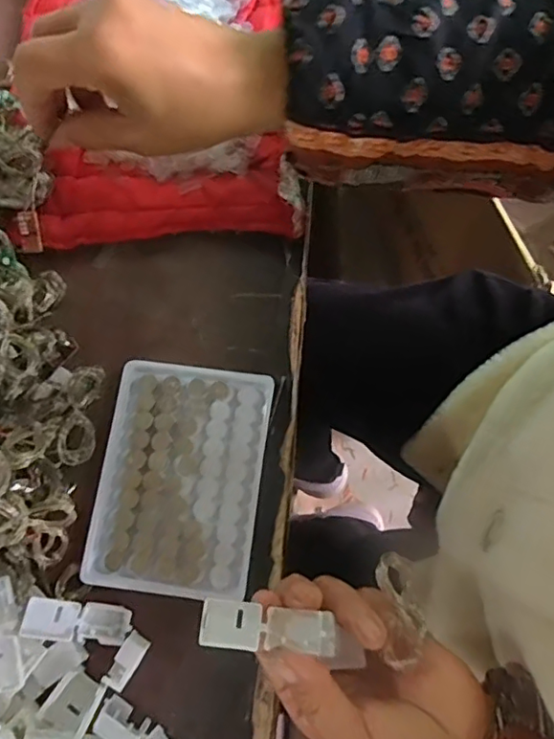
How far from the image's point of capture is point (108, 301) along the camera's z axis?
37.5cm

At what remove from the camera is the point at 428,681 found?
0.279 m

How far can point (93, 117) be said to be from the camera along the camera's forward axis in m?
0.294

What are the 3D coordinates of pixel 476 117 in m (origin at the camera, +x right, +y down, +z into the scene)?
(0.102, -0.129, 0.281)

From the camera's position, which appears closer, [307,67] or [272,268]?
[307,67]

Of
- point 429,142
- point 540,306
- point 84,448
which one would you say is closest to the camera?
point 429,142

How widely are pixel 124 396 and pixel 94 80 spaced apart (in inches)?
7.18

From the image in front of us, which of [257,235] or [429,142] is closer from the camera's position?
[429,142]

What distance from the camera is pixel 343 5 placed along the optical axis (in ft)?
0.838

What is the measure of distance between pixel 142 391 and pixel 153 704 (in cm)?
17.6

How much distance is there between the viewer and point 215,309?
37.1 cm

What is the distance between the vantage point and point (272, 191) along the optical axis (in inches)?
14.85

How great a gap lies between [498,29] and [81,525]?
352 mm

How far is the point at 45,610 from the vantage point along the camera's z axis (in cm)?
31.2

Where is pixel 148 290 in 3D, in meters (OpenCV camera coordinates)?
(-0.086, -0.053, 0.376)

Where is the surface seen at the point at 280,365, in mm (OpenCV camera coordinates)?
(2, -4, 360)

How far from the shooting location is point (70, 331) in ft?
1.207

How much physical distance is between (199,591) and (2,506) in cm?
11.6

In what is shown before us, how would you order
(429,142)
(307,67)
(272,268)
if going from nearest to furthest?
(307,67) < (429,142) < (272,268)

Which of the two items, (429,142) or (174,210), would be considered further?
(174,210)

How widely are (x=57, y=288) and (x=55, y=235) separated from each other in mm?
44

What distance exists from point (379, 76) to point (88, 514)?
0.293 m

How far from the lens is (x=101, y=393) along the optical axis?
36.2 centimetres
